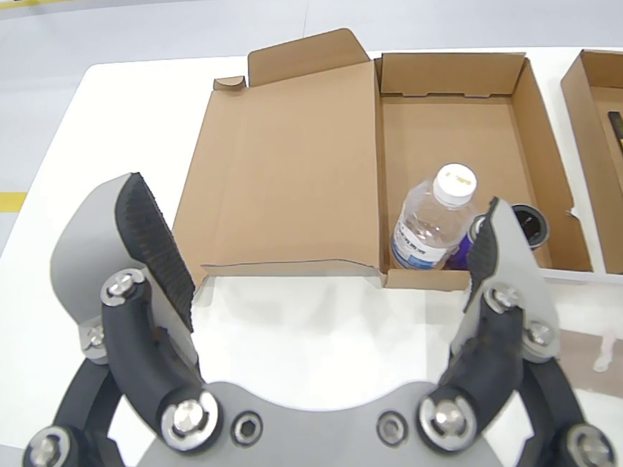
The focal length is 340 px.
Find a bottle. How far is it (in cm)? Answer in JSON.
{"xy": [436, 215], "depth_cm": 28.8}
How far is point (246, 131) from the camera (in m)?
0.50
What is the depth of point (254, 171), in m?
0.46
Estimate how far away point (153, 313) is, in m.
0.08
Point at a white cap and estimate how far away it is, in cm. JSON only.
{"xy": [456, 181], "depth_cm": 26.2}
